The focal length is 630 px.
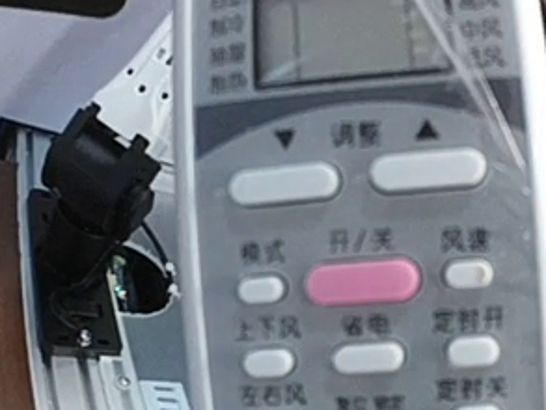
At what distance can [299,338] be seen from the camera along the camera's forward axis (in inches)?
3.17

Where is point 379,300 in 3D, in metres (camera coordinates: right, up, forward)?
(0.013, -0.012, 0.078)

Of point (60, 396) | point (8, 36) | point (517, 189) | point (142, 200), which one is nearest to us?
point (517, 189)

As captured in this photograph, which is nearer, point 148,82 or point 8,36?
point 148,82

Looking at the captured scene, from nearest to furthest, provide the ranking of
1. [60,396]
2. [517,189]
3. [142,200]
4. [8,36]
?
1. [517,189]
2. [60,396]
3. [142,200]
4. [8,36]

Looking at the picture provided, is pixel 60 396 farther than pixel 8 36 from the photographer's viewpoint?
No

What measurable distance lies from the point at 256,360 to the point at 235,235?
0.017m

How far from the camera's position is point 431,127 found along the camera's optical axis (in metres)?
0.078

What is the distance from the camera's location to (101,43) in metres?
0.668

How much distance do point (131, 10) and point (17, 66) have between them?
0.446ft

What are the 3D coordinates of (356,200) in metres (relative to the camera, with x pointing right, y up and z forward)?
(0.011, 0.001, 0.080)

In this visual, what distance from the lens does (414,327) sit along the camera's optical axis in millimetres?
76

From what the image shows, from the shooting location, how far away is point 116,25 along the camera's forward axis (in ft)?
2.169

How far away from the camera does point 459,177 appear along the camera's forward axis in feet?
0.252

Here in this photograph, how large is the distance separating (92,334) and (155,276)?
0.122 meters

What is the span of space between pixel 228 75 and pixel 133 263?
53.7 centimetres

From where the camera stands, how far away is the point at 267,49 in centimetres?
8.6

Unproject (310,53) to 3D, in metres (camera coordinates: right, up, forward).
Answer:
(0.005, 0.021, 0.084)

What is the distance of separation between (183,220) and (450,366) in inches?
1.62

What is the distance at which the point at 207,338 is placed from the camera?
0.085 meters

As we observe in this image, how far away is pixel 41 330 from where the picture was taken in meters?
0.469

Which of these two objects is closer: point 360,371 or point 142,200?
point 360,371

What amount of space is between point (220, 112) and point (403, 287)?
0.035 meters
